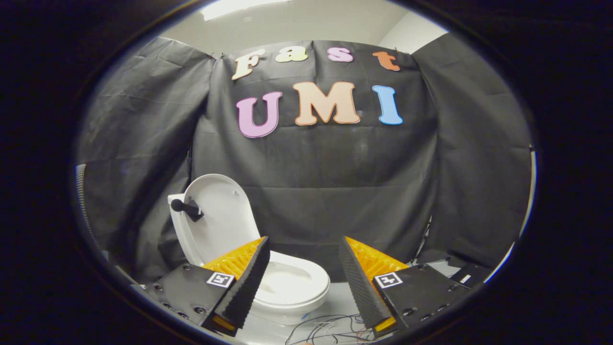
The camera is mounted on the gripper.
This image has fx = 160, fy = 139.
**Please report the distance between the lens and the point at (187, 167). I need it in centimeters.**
78.6

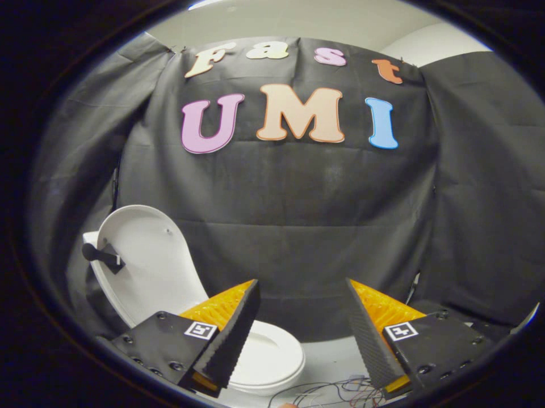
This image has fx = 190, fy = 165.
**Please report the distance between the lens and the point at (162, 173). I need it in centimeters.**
72.2

